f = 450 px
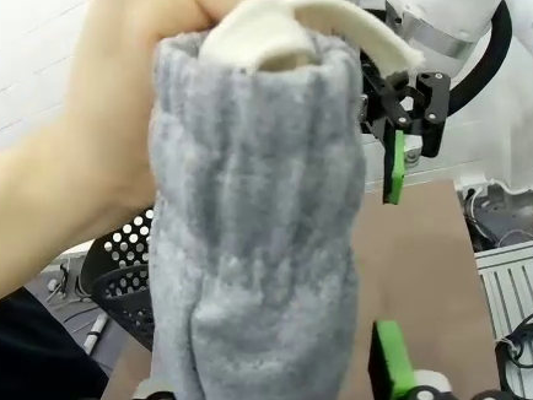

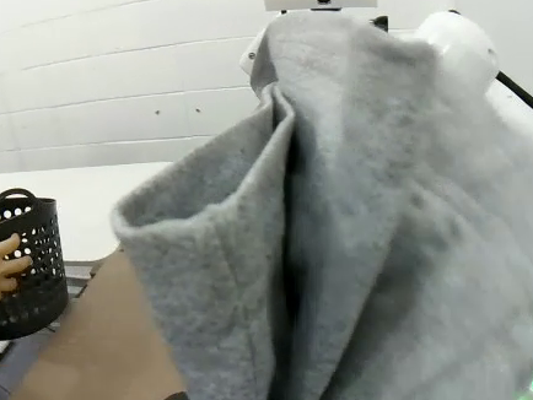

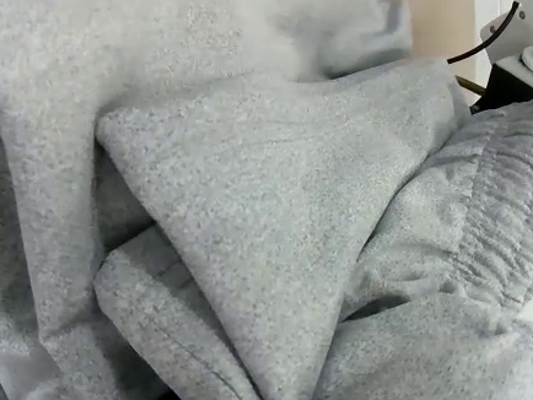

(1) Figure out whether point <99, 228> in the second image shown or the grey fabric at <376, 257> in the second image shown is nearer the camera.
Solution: Pretty sure it's the grey fabric at <376, 257> in the second image shown.
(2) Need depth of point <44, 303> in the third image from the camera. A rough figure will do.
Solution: Close to 0.11 m.
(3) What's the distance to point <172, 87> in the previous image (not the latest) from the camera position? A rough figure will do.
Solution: The depth is 1.65 m.
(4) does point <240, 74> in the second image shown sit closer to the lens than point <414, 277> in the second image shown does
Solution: no
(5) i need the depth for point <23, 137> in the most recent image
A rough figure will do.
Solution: The depth is 0.09 m.
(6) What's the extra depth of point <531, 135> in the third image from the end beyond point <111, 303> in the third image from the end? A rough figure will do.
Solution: Point <531, 135> in the third image from the end sits 1.16 m further back.
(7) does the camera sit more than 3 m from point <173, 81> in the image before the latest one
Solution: no
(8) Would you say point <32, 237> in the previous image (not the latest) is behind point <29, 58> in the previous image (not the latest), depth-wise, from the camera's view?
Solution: no
